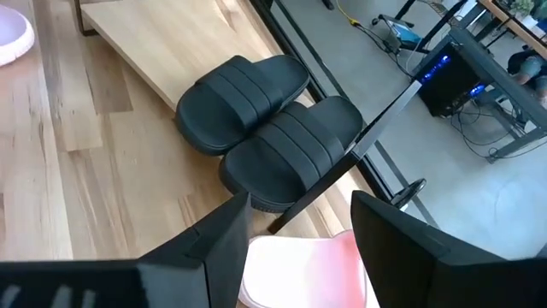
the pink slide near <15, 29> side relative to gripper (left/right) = Left.
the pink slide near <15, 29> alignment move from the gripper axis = 33.1 cm to the left and 8.1 cm up.
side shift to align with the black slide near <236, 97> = 6.1 cm to the left.
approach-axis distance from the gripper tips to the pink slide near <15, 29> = 27.0 cm.
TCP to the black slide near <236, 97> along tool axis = 23.4 cm.
